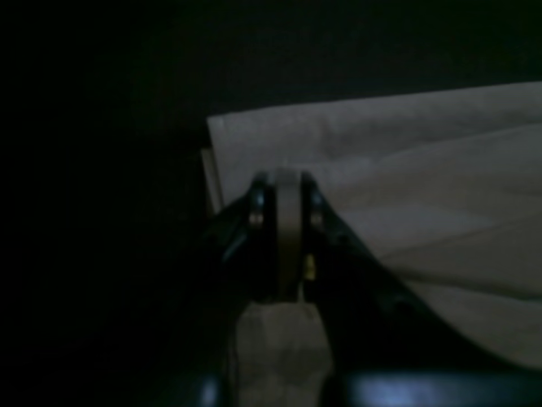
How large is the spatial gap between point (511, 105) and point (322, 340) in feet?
0.57

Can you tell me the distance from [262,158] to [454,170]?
0.361 feet

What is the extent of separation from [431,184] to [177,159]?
5.86 inches

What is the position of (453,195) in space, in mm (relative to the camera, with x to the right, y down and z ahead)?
(105, -4, 172)

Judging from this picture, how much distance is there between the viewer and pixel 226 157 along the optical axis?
0.18 meters

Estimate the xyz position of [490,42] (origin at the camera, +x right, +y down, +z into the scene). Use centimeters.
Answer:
(12.5, -9.2, 17.0)

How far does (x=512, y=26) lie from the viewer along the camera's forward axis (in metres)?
0.17

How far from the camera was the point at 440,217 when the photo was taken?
0.17 m

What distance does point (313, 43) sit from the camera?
0.576 feet

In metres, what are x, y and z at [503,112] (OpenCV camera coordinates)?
(0.134, -0.052, 0.172)

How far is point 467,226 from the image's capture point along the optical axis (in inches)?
6.76

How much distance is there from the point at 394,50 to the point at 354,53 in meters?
0.02

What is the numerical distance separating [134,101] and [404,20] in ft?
0.54

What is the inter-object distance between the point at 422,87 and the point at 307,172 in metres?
0.08

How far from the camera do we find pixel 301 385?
179mm

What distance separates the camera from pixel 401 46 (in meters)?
0.17

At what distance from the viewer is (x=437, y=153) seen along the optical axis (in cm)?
17.3

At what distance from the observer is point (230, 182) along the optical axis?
0.594ft
